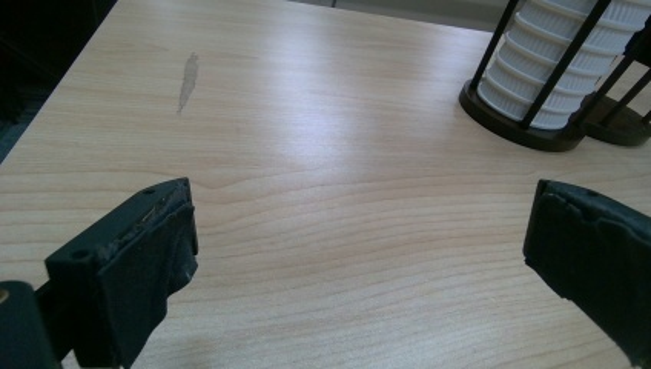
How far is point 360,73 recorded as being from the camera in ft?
1.00

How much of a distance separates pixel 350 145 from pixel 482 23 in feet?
5.82

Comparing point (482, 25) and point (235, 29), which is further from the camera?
point (482, 25)

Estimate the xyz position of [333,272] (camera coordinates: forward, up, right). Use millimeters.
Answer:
(142, -38, 4)

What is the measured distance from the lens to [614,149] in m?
0.29

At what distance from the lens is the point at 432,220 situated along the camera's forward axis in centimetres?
17.8

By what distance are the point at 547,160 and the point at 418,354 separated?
0.20 meters

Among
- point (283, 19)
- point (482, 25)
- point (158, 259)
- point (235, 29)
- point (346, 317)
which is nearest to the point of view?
point (158, 259)

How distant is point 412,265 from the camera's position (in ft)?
0.50

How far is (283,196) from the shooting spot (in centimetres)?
16.9

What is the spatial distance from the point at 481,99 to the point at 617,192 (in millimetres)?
120

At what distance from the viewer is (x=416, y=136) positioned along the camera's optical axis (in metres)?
0.24

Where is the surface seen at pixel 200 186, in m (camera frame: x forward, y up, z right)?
(0.163, -0.002, -0.060)

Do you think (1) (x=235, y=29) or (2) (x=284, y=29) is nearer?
(1) (x=235, y=29)

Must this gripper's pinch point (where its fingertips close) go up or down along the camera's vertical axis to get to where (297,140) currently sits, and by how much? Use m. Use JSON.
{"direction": "up", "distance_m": 0.033}

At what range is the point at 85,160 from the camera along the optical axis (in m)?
0.16

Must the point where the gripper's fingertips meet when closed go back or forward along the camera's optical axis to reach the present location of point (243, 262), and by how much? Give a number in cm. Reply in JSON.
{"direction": "forward", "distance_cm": 2.4}

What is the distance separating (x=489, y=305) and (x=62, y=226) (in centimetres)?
18.1

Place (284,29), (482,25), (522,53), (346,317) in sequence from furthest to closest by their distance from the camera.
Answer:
(482,25), (284,29), (522,53), (346,317)

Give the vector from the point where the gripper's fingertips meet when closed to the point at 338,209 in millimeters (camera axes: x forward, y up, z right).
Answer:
(57, -7, -3)

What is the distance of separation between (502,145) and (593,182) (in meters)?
0.07

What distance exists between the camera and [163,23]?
0.30 m

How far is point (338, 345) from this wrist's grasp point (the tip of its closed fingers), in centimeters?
5.2

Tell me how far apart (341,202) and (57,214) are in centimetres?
12.5

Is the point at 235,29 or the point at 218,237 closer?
the point at 218,237

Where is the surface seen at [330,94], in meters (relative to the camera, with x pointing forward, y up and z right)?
(0.262, 0.070, 0.006)

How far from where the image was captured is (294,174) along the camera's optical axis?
0.600ft
